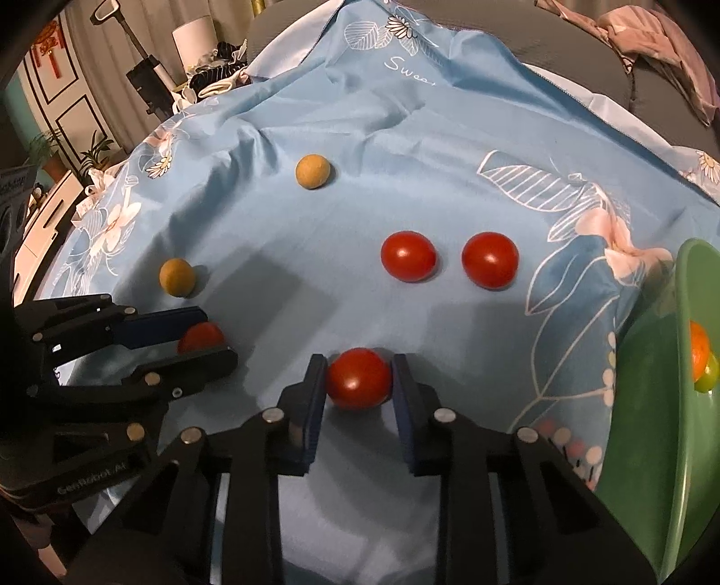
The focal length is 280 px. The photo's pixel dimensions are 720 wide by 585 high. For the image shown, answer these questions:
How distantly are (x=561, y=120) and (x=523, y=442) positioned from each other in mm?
441

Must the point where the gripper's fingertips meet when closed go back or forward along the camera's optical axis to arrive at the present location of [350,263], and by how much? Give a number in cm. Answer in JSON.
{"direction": "forward", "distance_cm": 3.2}

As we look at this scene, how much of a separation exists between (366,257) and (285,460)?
12.1 cm

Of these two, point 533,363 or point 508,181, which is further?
point 508,181

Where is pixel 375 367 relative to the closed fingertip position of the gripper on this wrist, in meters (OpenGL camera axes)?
(0.005, 0.007, 0.021)

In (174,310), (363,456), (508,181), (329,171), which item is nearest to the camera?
(363,456)

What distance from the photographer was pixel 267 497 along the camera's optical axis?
4.7cm

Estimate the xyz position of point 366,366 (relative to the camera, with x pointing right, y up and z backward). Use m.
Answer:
(0.002, -0.029, -0.108)

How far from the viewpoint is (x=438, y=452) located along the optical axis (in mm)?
67

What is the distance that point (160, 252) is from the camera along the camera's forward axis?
15.6 centimetres

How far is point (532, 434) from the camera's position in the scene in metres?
0.064

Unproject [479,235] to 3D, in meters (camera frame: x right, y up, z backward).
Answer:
(0.063, 0.032, -0.137)

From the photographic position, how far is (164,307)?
155 mm

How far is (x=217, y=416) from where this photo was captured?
0.119 m

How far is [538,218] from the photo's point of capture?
0.510 feet

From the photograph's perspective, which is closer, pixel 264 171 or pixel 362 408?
pixel 362 408

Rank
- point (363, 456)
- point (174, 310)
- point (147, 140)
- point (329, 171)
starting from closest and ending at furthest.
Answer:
1. point (363, 456)
2. point (174, 310)
3. point (329, 171)
4. point (147, 140)

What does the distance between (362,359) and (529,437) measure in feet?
0.229

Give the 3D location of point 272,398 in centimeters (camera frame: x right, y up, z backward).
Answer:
(-4.4, -5.1, -12.4)

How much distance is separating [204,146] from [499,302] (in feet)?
0.985

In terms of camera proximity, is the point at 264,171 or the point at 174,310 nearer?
the point at 174,310

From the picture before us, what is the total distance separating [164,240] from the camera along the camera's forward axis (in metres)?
0.157

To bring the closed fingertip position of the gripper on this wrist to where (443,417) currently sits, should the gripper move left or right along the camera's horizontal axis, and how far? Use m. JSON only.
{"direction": "right", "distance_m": 0.024}

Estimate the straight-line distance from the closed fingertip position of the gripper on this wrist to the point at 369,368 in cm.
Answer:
2.3

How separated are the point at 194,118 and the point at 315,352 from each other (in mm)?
381

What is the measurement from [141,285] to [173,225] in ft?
0.161

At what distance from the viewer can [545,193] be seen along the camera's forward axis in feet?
0.486
